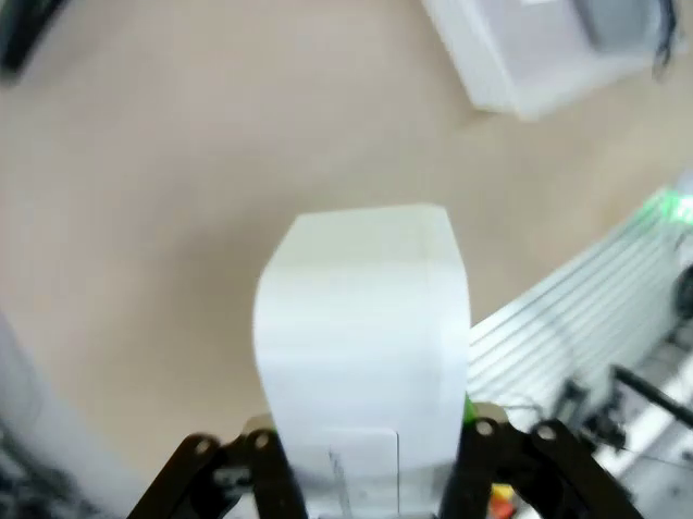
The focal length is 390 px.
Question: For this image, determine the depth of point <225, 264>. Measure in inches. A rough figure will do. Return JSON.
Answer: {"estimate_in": 12}

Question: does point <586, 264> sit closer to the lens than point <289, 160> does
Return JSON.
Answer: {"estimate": false}

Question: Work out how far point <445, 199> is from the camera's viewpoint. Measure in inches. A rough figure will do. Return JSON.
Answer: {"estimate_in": 13}

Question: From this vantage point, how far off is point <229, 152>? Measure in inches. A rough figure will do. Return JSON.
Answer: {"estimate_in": 11}

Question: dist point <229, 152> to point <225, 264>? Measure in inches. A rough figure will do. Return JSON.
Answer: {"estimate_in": 4}

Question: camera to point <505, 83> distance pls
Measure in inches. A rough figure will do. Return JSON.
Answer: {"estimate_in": 10}

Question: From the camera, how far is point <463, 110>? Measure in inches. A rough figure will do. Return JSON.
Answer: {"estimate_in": 13}

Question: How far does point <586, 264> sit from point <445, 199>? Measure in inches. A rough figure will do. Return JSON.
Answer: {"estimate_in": 16}

